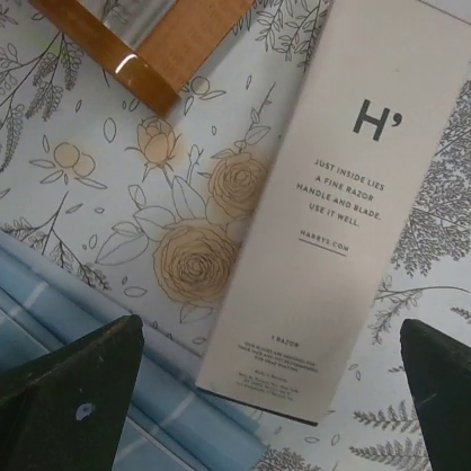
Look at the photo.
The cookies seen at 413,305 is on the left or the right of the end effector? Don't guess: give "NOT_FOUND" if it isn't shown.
NOT_FOUND

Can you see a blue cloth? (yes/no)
Yes

